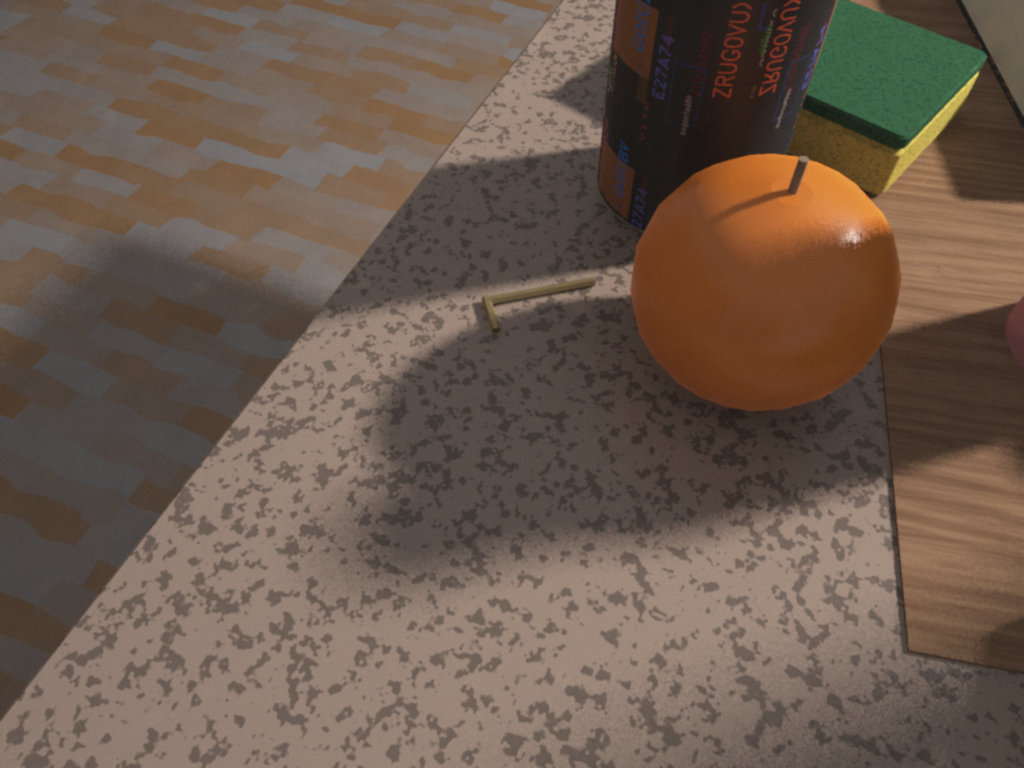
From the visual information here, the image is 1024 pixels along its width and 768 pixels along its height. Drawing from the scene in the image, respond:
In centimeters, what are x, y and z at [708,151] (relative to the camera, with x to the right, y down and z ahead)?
(6.3, -7.4, 25.5)

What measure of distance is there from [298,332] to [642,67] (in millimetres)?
1055

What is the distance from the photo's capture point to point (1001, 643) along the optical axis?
20.4 centimetres

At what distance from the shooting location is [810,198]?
0.669ft

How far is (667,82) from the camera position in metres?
0.242

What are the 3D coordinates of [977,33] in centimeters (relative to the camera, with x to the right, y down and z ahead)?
(21.7, -16.3, 37.3)

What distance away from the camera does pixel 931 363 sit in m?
0.258

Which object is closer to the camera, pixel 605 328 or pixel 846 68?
pixel 605 328

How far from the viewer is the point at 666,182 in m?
0.268

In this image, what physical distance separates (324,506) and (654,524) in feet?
0.308

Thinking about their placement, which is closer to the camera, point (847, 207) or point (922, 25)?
point (847, 207)

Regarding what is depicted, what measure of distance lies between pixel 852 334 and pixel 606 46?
225mm

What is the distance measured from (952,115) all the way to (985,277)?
8.7cm

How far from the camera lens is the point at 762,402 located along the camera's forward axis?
22.0 cm

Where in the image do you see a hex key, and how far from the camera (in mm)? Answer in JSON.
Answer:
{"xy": [528, 294], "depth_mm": 274}

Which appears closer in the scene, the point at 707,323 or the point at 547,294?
the point at 707,323

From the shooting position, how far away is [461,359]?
26.0 cm

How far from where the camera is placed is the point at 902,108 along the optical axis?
0.293 m
